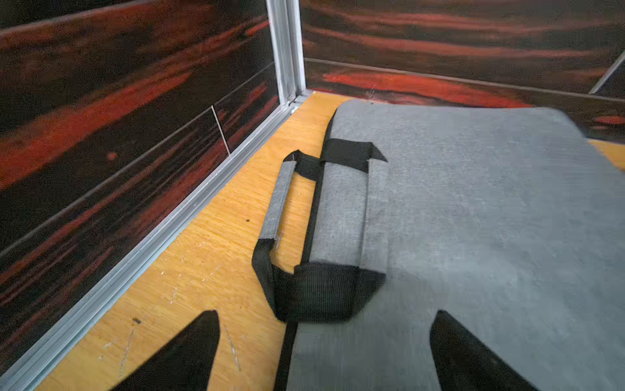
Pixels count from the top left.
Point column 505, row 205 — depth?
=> About 17.4 centimetres from the camera.
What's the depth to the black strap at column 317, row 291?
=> 14.3 centimetres.
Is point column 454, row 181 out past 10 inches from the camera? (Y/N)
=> N.
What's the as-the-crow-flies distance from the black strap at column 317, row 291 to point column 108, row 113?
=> It's about 25.6 centimetres.
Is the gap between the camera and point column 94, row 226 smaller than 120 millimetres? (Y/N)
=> N.
